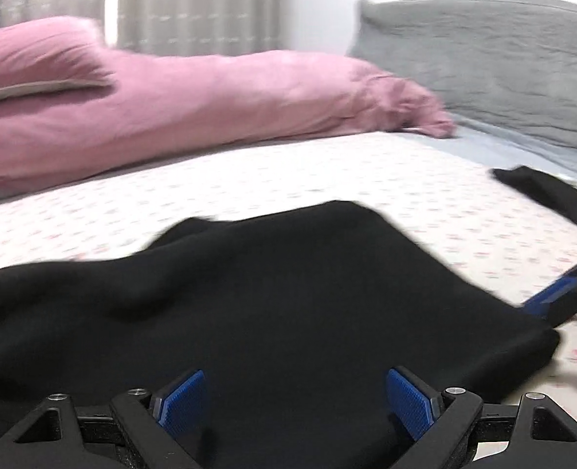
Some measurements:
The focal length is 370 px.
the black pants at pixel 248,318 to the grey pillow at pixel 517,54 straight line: 53.9 inches
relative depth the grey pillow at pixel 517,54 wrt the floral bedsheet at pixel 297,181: 19.7 inches
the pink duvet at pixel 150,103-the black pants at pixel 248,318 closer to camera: The black pants
